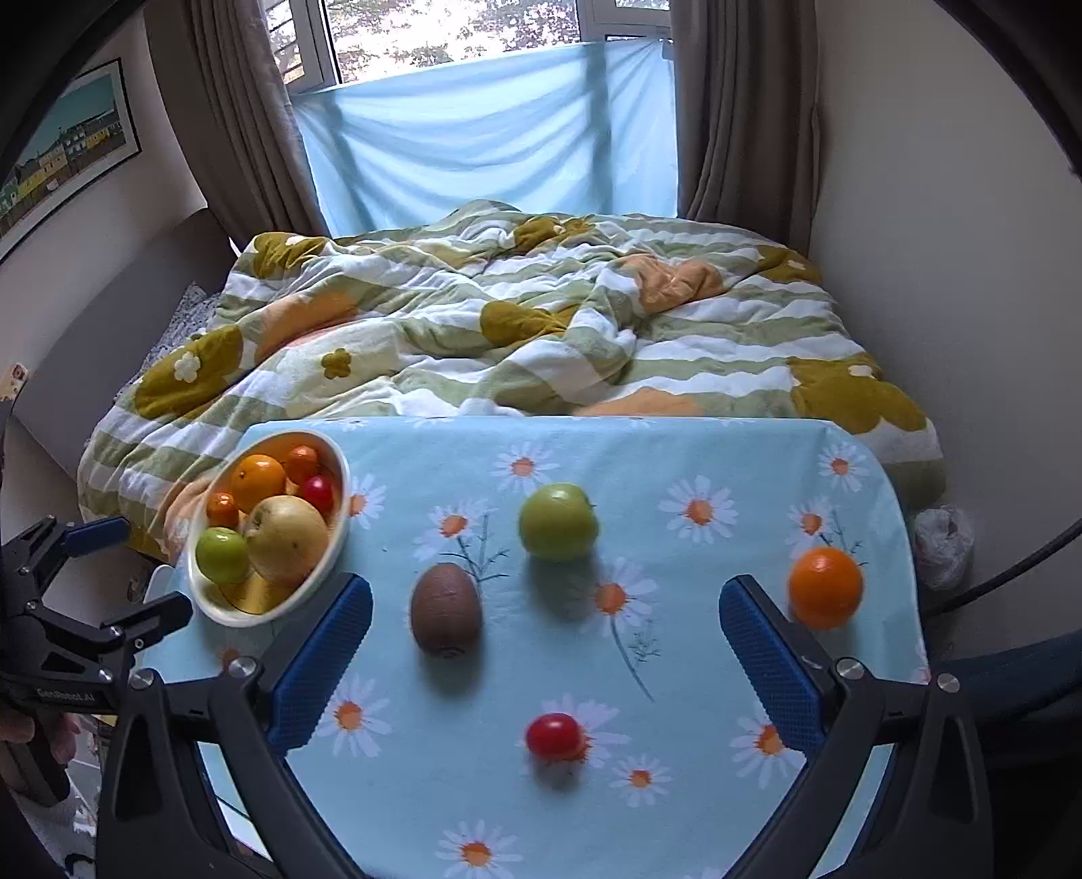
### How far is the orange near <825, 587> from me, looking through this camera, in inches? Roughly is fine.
8 inches

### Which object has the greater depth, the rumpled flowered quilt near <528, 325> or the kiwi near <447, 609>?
the rumpled flowered quilt

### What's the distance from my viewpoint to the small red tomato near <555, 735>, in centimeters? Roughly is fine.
20 centimeters

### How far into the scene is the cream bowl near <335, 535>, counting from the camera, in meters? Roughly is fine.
0.28 meters

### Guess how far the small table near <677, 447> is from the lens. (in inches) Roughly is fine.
14 inches

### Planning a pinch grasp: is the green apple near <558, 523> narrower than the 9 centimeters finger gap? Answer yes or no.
yes

